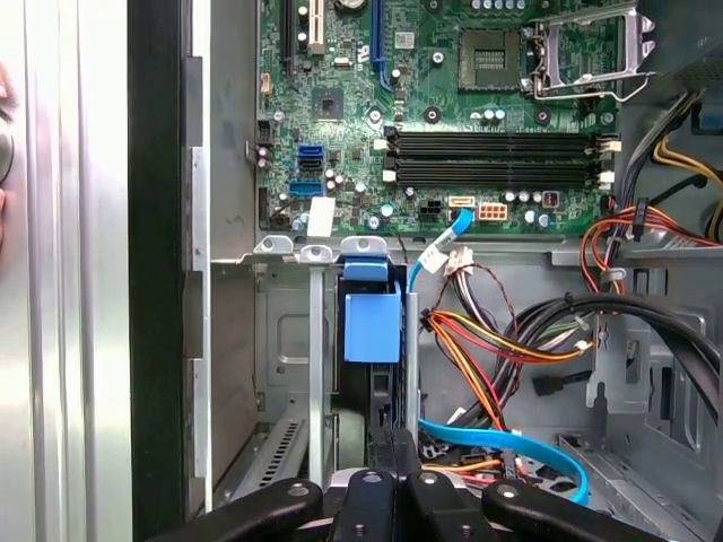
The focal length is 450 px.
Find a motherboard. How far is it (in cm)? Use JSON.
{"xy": [402, 113], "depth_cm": 31.0}
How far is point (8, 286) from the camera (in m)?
0.339
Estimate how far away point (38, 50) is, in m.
0.331
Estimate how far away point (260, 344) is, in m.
0.332
